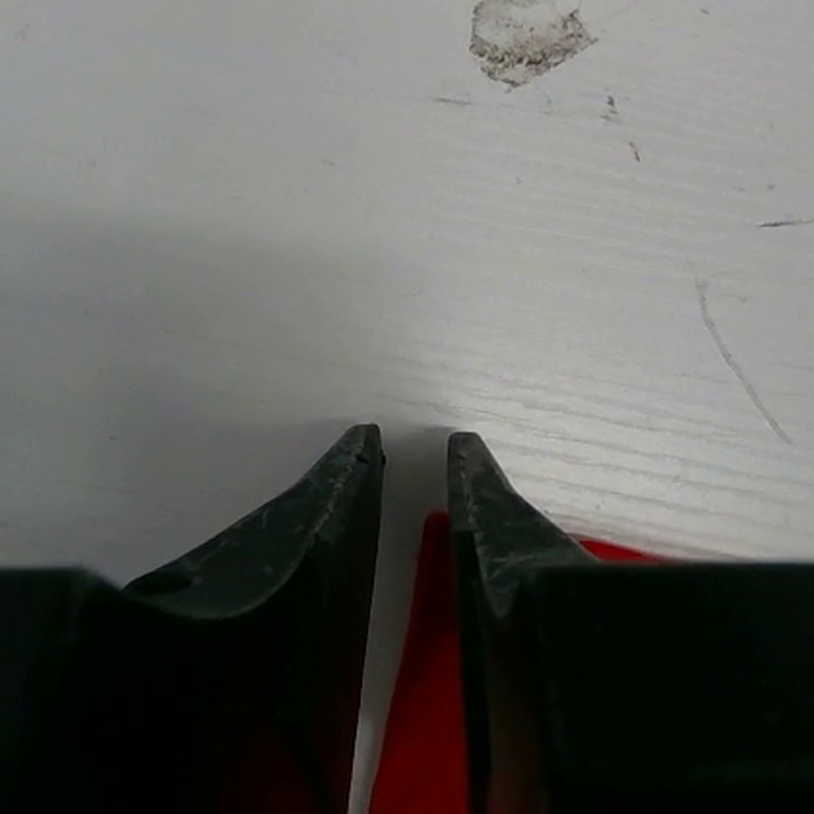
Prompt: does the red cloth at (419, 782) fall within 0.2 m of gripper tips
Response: Yes

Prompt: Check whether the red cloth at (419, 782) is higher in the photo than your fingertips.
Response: No

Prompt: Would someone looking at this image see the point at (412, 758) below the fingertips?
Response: Yes

